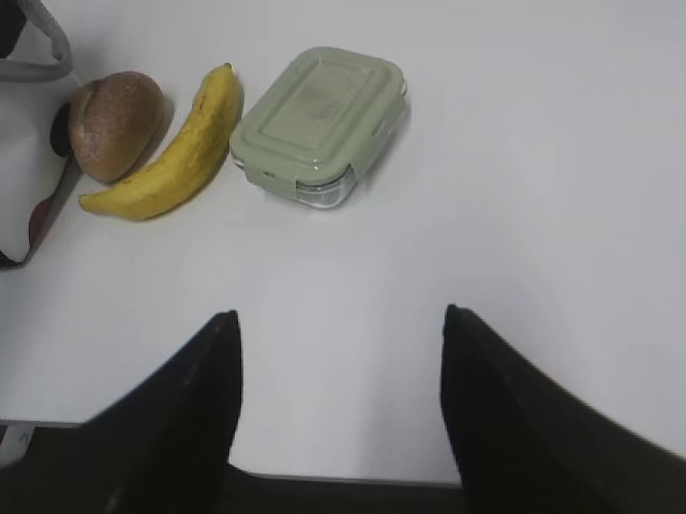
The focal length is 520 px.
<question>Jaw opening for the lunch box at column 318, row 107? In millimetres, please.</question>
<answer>Somewhere near 108mm.</answer>
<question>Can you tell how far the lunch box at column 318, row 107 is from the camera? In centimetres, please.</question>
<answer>It's about 40.6cm away.</answer>
